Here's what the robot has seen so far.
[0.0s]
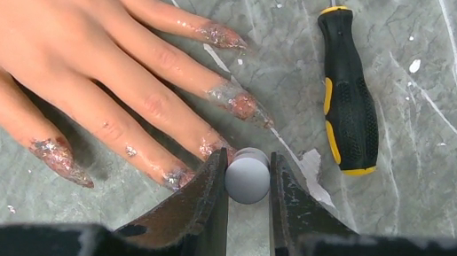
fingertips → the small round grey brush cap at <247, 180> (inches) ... 1
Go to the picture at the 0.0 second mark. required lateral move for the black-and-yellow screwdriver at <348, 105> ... right
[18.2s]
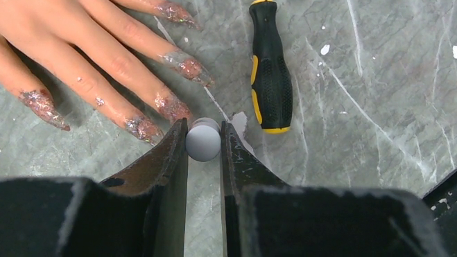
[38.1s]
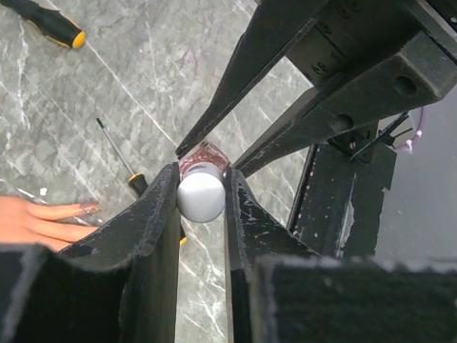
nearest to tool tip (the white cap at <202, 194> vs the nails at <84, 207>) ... white cap
